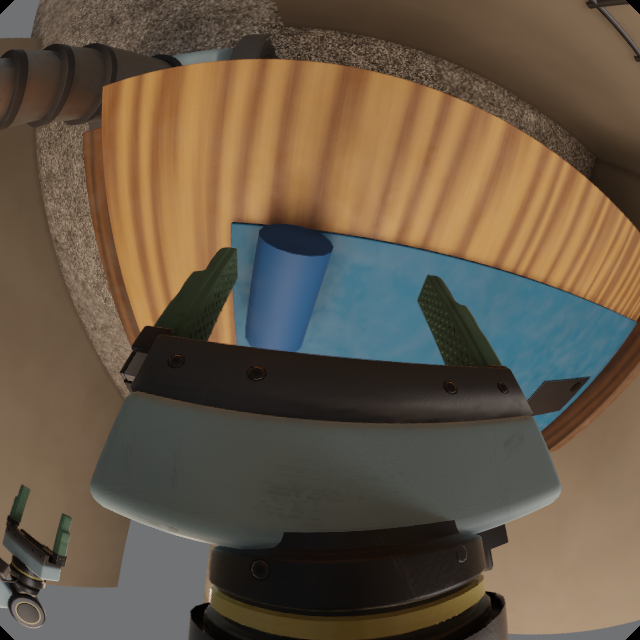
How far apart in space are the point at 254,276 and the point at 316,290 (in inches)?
2.68

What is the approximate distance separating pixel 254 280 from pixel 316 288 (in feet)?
0.220

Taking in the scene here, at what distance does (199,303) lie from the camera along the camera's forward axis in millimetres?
98

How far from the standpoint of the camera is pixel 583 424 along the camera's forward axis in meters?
0.561

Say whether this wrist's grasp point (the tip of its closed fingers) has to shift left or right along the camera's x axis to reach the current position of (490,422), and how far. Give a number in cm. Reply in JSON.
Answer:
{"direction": "right", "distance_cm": 3.6}

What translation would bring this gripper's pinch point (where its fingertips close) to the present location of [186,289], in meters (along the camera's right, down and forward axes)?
(-0.064, 0.013, -0.048)

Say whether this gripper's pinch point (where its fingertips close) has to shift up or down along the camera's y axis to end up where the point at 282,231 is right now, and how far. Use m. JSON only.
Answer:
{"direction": "up", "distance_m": 0.068}

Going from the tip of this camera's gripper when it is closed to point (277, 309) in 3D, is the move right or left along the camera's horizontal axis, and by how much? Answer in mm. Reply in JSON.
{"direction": "left", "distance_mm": 52}

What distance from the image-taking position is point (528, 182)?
24.6 centimetres

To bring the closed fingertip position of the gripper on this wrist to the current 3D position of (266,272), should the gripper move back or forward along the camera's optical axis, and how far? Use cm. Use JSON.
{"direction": "forward", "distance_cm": 10.6}

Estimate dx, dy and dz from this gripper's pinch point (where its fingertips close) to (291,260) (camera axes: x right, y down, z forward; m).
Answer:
(-0.034, -0.029, 0.091)

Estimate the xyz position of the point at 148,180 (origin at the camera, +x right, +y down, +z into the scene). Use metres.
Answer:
(-0.218, -0.177, 0.257)

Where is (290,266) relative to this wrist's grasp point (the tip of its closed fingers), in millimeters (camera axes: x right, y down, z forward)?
(-35, -24, 94)

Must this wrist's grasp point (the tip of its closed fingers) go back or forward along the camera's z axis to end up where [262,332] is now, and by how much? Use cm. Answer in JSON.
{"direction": "forward", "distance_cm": 15.0}

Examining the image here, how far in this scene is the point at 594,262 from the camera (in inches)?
11.99

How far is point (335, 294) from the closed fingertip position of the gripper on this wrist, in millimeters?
210

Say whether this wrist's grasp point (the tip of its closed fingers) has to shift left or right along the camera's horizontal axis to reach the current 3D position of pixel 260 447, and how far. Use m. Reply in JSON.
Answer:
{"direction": "left", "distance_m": 0.019}

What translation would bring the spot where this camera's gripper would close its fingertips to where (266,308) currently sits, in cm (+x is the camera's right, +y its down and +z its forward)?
(-6.4, 1.4, 12.9)

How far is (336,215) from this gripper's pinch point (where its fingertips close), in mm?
177

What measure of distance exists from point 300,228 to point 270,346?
5.60 inches
